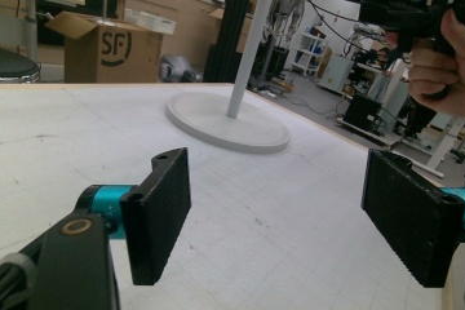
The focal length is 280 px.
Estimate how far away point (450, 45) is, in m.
0.32
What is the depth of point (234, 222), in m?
0.25
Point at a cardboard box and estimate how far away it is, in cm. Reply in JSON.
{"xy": [113, 52], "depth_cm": 162.4}
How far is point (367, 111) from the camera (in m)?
2.98
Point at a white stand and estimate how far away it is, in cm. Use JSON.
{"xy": [251, 133], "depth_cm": 42.6}
